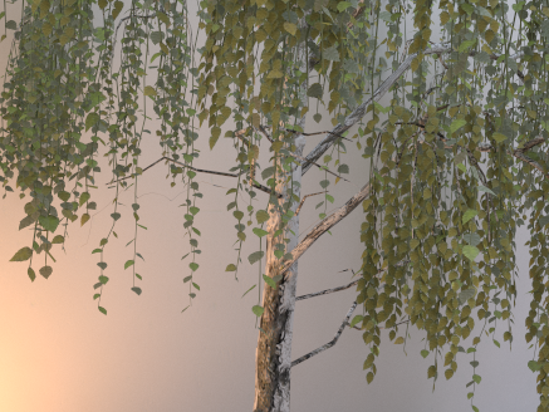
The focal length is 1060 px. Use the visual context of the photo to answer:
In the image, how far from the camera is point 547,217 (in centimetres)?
214

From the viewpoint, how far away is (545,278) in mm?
3931

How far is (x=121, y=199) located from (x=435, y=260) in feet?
4.41

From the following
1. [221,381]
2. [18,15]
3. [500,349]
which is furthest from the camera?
[500,349]

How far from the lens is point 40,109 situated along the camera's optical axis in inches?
104

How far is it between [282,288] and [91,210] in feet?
2.10

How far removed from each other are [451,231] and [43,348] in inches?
59.4

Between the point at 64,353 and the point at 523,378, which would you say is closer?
the point at 64,353

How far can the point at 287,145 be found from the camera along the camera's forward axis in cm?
280

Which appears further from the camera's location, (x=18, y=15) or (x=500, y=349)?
(x=500, y=349)

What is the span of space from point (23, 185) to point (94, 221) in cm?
58

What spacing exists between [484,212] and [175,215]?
141 cm

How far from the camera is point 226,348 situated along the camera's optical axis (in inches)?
133

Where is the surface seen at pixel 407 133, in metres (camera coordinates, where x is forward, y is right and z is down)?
(2.14, 0.25, -0.14)

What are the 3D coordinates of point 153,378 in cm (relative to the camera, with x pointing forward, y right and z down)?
(329, -31, 49)

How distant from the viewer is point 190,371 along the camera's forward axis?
334 cm

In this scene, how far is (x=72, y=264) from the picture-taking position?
10.5ft

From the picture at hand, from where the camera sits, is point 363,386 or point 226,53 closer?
point 226,53

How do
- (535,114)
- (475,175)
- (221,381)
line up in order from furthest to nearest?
(221,381), (535,114), (475,175)

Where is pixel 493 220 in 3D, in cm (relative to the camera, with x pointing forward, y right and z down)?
(208, 41, 3)

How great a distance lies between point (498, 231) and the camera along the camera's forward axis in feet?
6.86

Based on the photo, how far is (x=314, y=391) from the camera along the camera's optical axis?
352 centimetres

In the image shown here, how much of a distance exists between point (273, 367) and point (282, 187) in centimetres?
46
